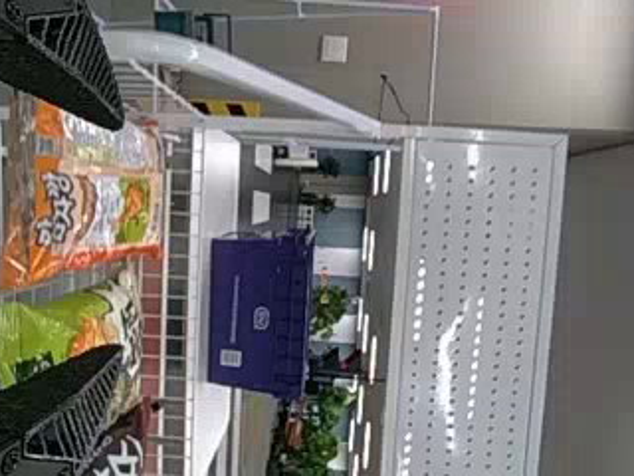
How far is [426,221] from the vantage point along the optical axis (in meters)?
0.526

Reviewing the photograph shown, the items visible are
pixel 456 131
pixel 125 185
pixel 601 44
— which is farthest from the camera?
pixel 601 44

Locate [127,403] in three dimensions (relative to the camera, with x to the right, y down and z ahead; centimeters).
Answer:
(-21.8, 19.1, 48.0)

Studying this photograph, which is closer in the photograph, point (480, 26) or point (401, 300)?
point (401, 300)

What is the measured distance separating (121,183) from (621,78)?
2.477 meters

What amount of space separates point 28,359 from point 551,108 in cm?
237.3

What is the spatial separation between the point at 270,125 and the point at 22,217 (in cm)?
37.0

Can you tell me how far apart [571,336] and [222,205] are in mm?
2333

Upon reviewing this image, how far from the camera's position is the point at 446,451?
1.804 feet

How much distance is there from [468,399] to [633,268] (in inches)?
84.23

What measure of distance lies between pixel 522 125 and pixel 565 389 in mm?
1667

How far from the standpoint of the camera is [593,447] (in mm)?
2401

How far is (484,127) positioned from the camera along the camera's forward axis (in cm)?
214.7

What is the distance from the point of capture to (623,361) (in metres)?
2.218

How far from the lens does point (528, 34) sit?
2.116m

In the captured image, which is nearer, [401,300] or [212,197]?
[401,300]

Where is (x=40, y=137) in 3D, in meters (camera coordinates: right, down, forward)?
(-0.202, -0.073, 0.301)

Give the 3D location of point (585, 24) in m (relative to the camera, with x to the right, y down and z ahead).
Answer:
(1.284, -1.023, 2.110)

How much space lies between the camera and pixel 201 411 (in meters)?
1.414

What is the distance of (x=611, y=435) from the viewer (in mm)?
2267

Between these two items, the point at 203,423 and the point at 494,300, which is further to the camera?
the point at 203,423

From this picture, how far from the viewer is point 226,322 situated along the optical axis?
1.419m

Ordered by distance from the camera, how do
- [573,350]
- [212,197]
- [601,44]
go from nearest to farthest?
[212,197] < [601,44] < [573,350]
